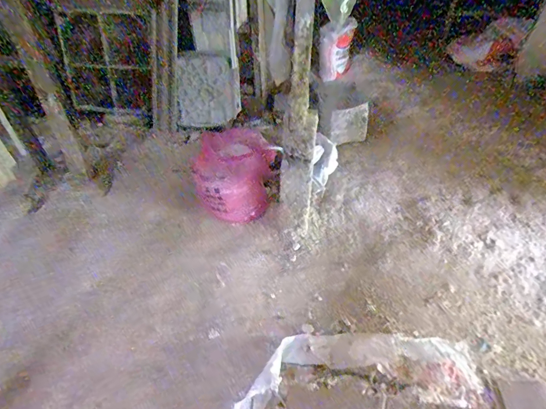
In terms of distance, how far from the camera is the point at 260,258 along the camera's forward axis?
171.8cm

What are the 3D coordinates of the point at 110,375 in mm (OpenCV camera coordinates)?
(-597, 625, 1310)

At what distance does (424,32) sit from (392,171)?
1096mm

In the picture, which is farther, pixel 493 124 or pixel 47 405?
pixel 493 124

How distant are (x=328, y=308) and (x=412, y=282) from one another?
1.252 ft

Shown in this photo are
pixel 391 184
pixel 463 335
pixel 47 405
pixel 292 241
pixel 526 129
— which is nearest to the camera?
pixel 47 405

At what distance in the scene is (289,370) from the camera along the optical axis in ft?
4.391

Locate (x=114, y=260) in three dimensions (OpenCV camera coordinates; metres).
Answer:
(-0.712, 0.249, 1.606)

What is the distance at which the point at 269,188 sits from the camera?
1737mm

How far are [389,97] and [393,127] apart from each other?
222 mm

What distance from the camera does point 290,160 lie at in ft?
4.989

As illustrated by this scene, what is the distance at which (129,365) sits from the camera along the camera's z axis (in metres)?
1.344

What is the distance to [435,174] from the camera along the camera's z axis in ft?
6.808

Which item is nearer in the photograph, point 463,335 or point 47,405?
point 47,405

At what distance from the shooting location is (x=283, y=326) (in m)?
1.478

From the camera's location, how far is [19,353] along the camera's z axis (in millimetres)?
1300

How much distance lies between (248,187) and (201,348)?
2.426ft

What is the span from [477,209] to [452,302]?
608mm

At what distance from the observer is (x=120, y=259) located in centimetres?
162.0

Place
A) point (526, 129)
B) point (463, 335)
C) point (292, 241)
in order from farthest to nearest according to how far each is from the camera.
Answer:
point (526, 129) → point (292, 241) → point (463, 335)

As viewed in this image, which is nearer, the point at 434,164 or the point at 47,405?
the point at 47,405

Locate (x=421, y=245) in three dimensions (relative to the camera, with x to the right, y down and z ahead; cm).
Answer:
(69.1, 19.2, 173.6)

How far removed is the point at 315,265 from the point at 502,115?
5.350ft
